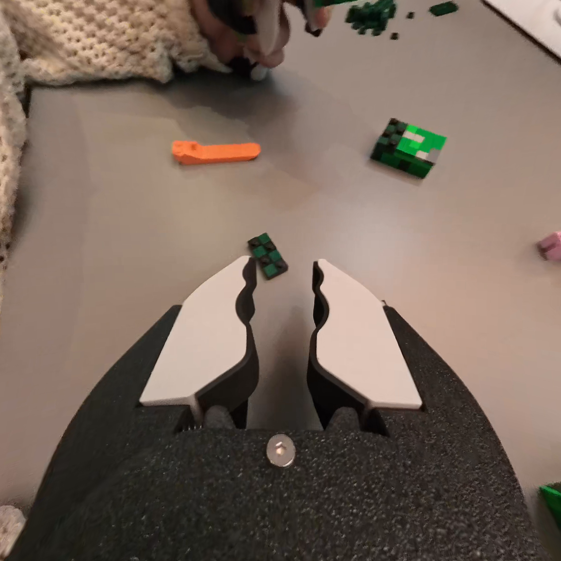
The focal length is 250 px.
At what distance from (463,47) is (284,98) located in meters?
0.220

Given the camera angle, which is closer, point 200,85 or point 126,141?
point 126,141

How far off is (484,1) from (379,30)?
0.160 m

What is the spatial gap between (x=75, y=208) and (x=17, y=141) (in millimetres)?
88

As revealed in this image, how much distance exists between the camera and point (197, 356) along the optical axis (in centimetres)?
7.3

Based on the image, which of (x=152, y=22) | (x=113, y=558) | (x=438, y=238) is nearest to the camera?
(x=113, y=558)

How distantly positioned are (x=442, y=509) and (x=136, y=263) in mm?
197

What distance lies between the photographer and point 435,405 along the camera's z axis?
2.41 inches

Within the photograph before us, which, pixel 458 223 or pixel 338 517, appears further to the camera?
pixel 458 223

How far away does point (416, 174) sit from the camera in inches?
8.08

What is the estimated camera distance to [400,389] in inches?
2.54

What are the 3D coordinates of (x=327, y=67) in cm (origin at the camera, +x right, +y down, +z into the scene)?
(5.1, -22.8, 26.2)

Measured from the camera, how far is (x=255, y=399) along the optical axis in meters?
0.145

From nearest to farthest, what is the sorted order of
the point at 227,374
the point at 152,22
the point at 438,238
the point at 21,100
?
the point at 227,374, the point at 438,238, the point at 152,22, the point at 21,100

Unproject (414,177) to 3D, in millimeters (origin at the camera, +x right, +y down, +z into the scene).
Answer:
(112, -87, 205)

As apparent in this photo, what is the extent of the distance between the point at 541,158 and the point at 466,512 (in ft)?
0.971

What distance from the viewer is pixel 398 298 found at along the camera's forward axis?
0.548 feet

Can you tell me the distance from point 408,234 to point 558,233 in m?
0.097

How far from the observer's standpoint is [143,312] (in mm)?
166

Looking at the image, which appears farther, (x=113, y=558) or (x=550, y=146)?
(x=550, y=146)

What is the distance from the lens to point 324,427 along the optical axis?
0.139 meters

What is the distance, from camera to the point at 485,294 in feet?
0.546

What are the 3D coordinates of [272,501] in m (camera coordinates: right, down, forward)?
(-0.001, 0.038, 0.043)
